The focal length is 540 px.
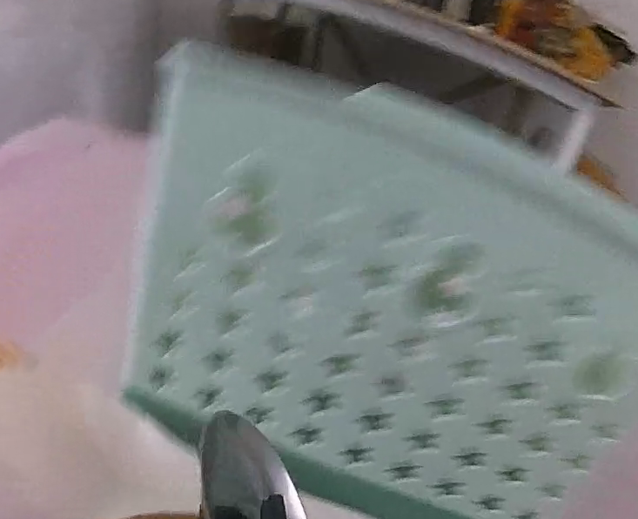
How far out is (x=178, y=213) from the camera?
15.1 cm

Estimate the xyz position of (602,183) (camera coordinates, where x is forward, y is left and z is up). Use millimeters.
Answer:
(1885, -1107, 353)

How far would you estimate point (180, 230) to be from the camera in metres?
0.153

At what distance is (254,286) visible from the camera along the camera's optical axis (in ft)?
0.514

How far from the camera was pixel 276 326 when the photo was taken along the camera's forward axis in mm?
161

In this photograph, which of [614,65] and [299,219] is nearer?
[299,219]

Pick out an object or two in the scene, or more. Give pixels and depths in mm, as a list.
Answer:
- mint perforated basket [400, 353]: 157 mm
- metal spoon [244, 475]: 107 mm
- shelf table [418, 22]: 929 mm

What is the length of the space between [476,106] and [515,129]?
15.5 cm

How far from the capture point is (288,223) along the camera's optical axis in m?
0.147

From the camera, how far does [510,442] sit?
0.162m

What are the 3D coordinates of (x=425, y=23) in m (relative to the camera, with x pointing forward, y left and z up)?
(0.924, -0.207, 0.448)

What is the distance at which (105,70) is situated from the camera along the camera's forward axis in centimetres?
93.0

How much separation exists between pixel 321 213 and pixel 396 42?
1923mm

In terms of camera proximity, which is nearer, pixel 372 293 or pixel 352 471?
pixel 372 293

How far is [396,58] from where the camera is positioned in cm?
187.9

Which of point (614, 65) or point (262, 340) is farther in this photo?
point (614, 65)

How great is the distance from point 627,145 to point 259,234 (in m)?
2.169

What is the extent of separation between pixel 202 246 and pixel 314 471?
8.9 cm
